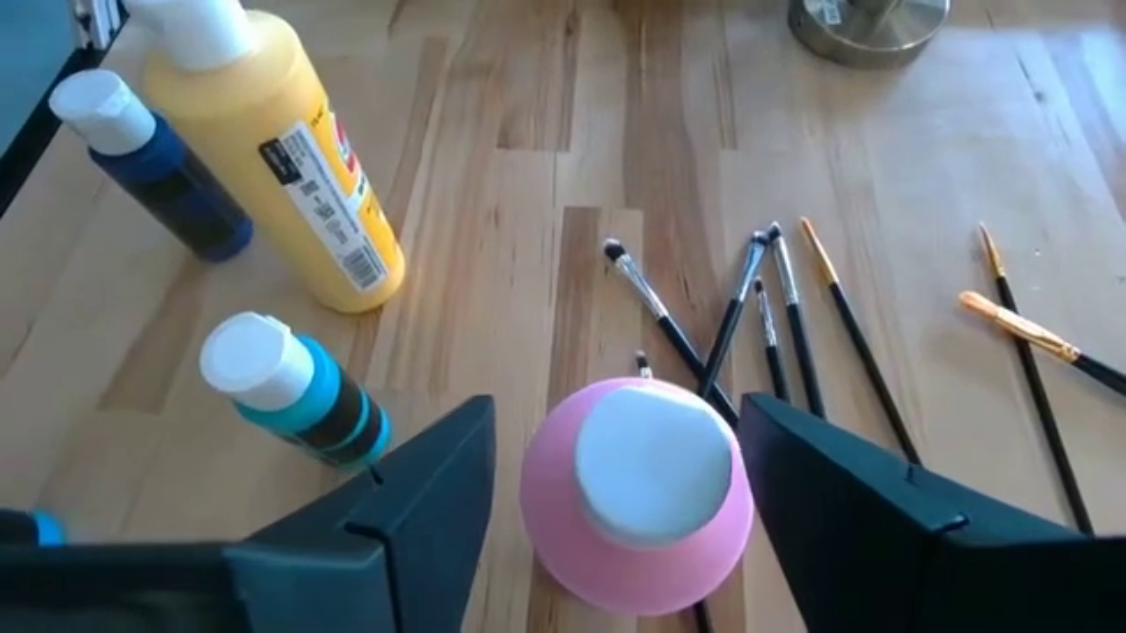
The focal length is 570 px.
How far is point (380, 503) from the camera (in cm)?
6.4
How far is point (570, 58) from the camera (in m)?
0.37
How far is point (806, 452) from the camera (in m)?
0.08
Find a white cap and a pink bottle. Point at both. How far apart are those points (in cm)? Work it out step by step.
White cap: pixel (255, 361), depth ≈ 17.2 cm
Pink bottle: pixel (636, 489), depth ≈ 9.3 cm
Gap across the image ≈ 10.8 cm
Depth gap = 17.2 - 9.3 = 7.9 cm
Distance = sqrt(gap across the image^2 + depth gap^2) = sqrt(10.8^2 + 7.9^2) = 13.4 cm
